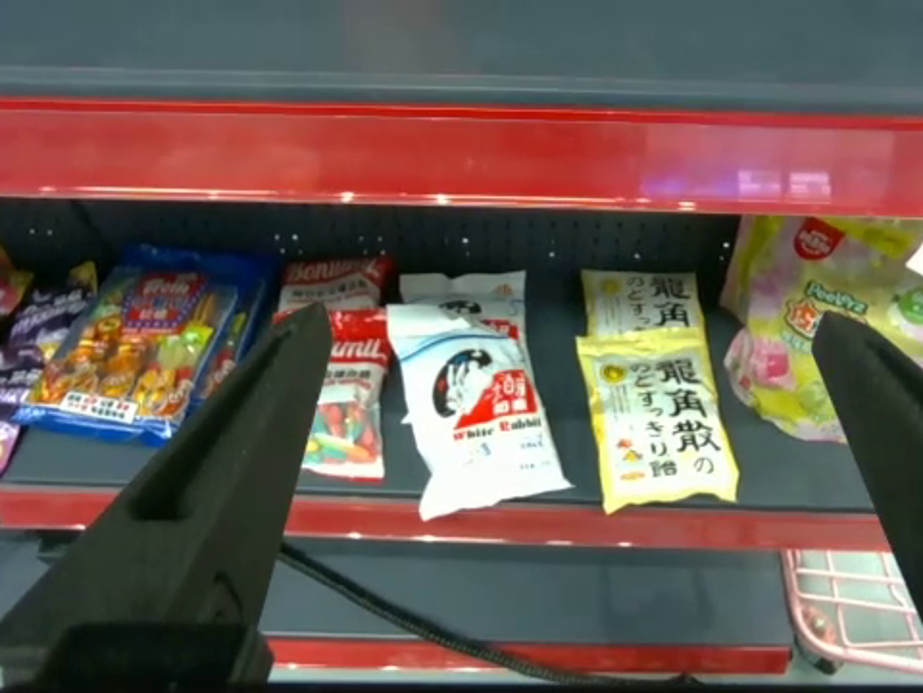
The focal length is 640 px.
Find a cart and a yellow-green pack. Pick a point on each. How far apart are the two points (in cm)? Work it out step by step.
Cart: pixel (848, 599), depth ≈ 73.5 cm
Yellow-green pack: pixel (660, 436), depth ≈ 50.3 cm
Offset in the image plane ≈ 34.6 cm
Depth offset = 73.5 − 50.3 = 23.2 cm
Total distance = √(offset in the image plane² + depth offset²) = √(34.6² + 23.2²) = 41.7 cm
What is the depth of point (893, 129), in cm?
21.4
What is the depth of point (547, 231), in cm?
58.4
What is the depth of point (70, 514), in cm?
49.5
